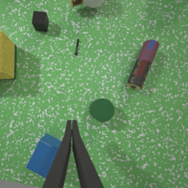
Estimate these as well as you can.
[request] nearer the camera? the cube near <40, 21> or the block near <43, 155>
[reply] The block.
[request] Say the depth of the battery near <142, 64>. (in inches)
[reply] Approximately 7.1 inches.
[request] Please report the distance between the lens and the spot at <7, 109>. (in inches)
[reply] Approximately 6.3 inches.
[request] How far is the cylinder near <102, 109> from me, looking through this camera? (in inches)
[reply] Approximately 6.4 inches.
